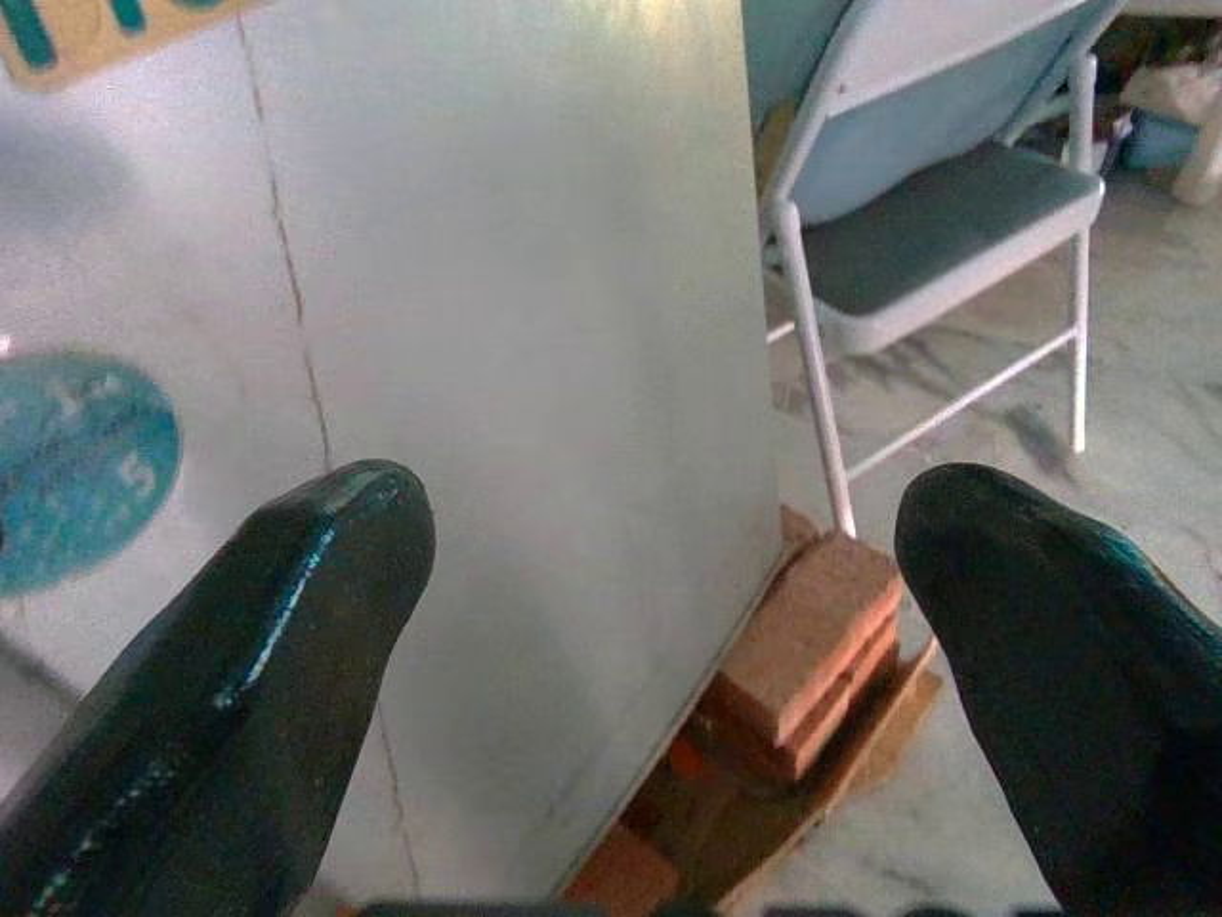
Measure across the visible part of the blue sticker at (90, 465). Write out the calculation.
Real span: about 6.9 cm
Endpoints: (90, 354), (90, 564)
Apparent span = 564 - 354 = 210 px
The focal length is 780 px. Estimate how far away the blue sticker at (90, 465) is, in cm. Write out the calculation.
Distance = focal length * real span / apparent span = 780 * 6.9 / 210 = 25.6 cm
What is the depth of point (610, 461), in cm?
46.7
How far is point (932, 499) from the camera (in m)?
0.100
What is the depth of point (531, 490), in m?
0.415
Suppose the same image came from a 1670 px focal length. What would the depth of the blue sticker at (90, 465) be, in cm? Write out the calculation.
Distance = focal length * real span / apparent span = 1670 * 6.9 / 210 = 54.9 cm
